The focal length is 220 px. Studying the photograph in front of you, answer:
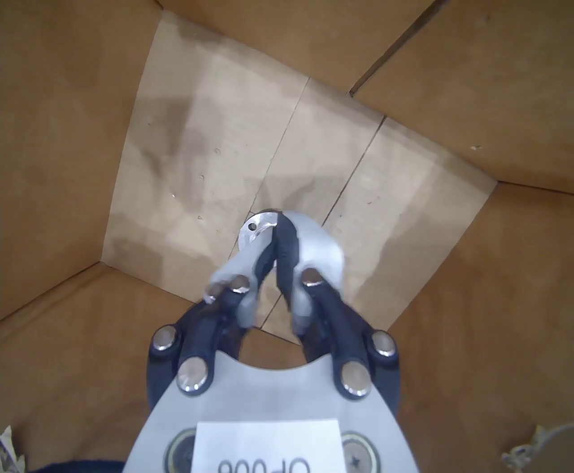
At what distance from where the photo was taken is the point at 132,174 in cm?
17.9

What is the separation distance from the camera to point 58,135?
0.12 meters

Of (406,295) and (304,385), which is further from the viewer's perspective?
(406,295)

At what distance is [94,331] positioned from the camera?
152 millimetres

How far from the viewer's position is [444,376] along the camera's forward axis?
5.40 inches

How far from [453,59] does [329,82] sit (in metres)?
0.08

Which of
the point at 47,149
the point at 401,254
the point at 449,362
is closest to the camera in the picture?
the point at 47,149

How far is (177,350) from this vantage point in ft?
0.22

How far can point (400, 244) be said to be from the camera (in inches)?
7.11

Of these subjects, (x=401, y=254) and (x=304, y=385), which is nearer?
(x=304, y=385)

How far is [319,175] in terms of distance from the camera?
169mm

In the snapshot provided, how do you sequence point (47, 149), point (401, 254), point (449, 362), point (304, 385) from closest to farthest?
point (304, 385) < point (47, 149) < point (449, 362) < point (401, 254)

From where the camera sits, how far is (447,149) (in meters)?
0.15

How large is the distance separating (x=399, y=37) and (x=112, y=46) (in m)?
0.16

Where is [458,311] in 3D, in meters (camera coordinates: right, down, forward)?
(0.136, 0.061, 0.150)

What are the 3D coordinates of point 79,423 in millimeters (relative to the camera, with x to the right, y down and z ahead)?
(-107, 106, 106)

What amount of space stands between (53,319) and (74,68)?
0.537 ft

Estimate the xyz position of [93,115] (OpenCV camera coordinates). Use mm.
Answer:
(-120, -76, 137)

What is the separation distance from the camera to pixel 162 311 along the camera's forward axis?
7.49 inches

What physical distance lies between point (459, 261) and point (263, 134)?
0.19 m

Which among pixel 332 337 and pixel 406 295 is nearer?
pixel 332 337

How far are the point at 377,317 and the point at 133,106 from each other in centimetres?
28.1

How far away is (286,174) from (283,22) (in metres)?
0.09
